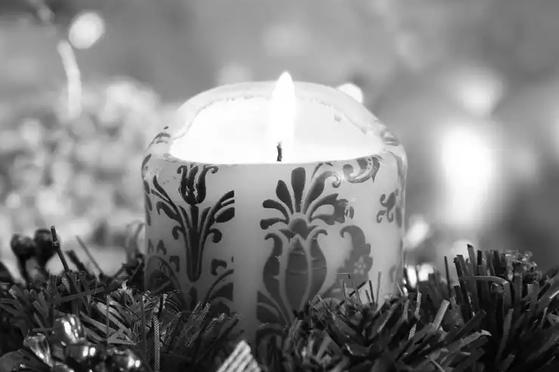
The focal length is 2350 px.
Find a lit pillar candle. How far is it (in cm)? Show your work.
Position in the image: (273, 199)
Opposite edges: (146, 210), (404, 190)
Span in pixels = √((404 - 146)² + (210 - 190)²) = 259 px
Physical span ≈ 6.4 cm
Depth = focal length × physical span / span in pixels = 2350 × 6.4 / 259 = 58.1 cm
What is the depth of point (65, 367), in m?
0.535
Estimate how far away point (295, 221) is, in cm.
58.1
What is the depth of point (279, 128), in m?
0.599
